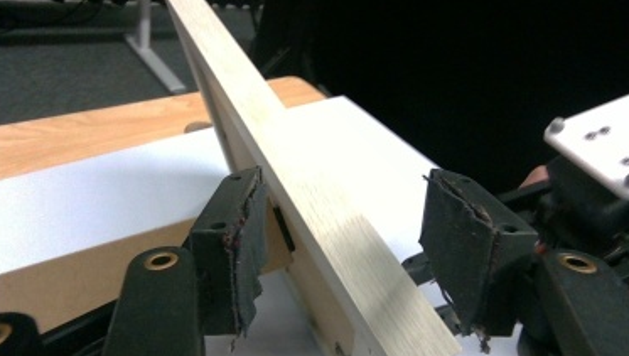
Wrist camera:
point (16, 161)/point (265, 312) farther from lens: Point (16, 161)
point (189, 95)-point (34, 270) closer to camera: Point (34, 270)
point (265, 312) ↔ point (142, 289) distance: 246 mm
